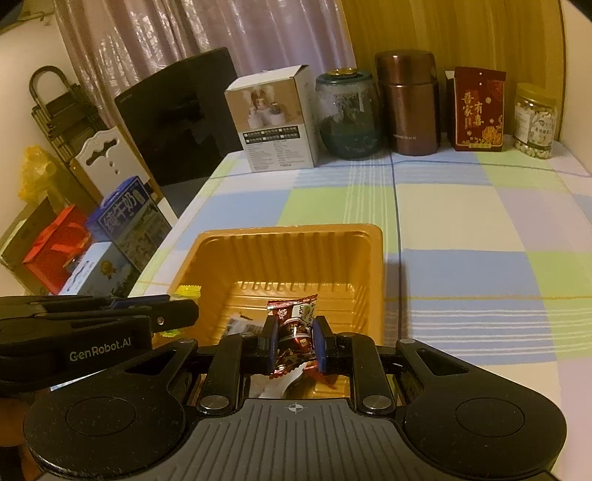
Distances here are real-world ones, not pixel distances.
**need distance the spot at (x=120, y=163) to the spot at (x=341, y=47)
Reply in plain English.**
It's about 1215mm.

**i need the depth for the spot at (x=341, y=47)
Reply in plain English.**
1019mm from the camera.

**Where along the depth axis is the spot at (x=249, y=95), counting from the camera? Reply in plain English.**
Its depth is about 419mm.

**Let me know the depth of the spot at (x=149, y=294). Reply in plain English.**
Maybe 373mm.

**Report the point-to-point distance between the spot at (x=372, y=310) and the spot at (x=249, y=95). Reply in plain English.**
That's roughly 410mm.

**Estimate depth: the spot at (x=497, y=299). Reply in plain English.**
Approximately 234mm.

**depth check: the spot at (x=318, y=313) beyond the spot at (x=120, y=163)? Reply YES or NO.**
NO

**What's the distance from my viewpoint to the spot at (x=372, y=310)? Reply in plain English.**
Somewhere near 207mm.

